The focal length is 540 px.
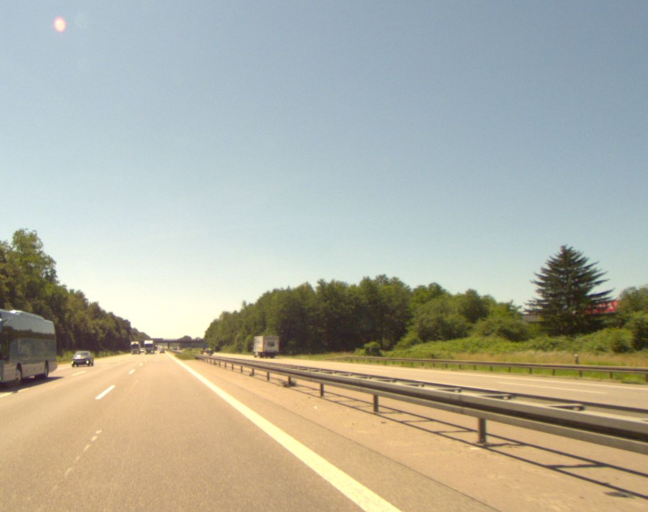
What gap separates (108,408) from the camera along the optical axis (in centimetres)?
1344

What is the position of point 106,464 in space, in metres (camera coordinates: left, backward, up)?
(3.05, -6.81, -2.91)

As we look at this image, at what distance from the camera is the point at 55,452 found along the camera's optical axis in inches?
293

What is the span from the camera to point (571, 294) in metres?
91.6

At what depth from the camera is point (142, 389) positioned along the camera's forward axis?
19688mm

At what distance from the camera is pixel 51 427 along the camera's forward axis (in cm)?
988

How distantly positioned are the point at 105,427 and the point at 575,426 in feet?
25.9

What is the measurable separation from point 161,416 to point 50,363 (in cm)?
1961

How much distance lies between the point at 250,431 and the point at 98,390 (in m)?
11.8

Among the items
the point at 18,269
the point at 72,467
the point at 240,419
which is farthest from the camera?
the point at 18,269

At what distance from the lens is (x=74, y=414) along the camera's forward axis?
39.9 ft

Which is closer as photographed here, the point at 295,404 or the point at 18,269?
the point at 295,404

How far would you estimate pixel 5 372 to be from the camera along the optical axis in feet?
62.2

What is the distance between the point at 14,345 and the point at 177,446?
16.3 metres

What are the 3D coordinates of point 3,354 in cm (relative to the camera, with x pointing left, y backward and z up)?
(1280, -1877, -367)

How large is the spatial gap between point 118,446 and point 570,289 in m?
90.0

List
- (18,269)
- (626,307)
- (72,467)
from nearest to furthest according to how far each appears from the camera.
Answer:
(72,467)
(18,269)
(626,307)

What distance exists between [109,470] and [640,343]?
81.0m

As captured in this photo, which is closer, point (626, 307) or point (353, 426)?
point (353, 426)

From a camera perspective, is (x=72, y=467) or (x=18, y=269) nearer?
(x=72, y=467)

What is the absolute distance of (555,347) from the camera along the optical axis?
3412 inches

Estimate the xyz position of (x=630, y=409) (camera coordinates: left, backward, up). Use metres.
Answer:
(-7.30, -16.18, -4.06)

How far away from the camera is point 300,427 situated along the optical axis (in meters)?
10.5
